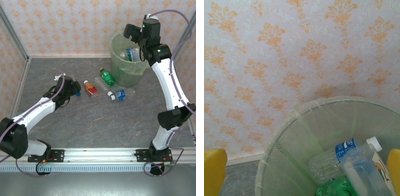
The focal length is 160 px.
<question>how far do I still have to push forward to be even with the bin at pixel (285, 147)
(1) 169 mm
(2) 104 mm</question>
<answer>(1) 169 mm</answer>
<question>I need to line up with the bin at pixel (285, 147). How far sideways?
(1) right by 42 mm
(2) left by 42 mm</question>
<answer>(2) left by 42 mm</answer>
